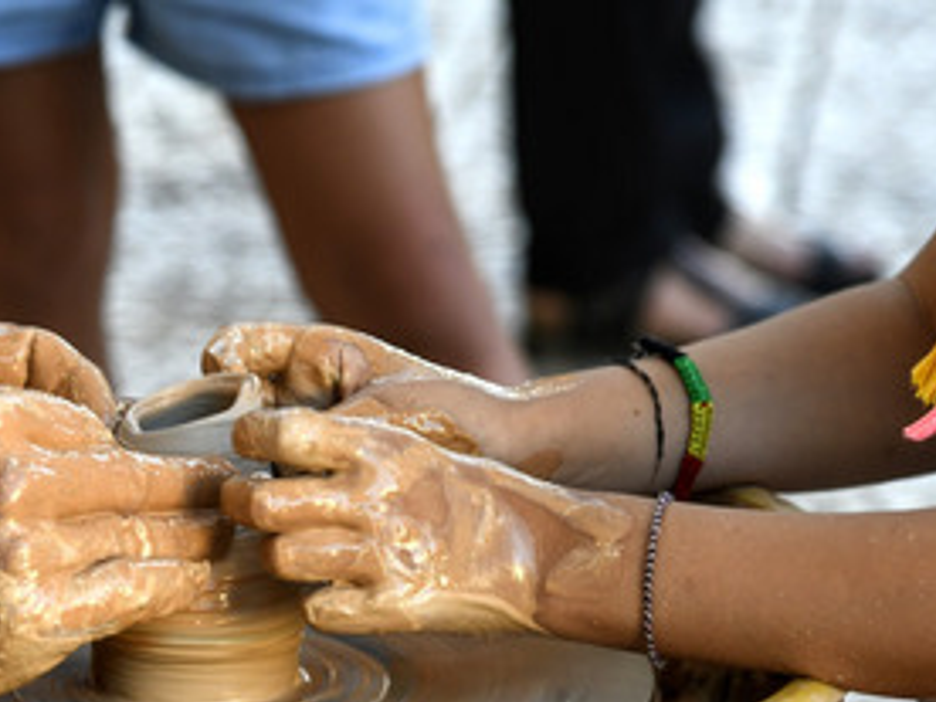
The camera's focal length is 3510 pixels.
Pixel (55, 110) is at a depth of 173cm.
Measured from the camera, pixel (405, 686) is 113cm away.
Looking through the camera, the colorful beaded bracelet at (693, 412) is about 122cm away.
In the real scene, pixel (55, 110) and pixel (673, 585) are separated by 75cm, point to point.
Relative to the camera, the beaded bracelet at (649, 581) sits at a depth of 105cm.
Pixel (673, 585) has a depth from the camera of 105cm.
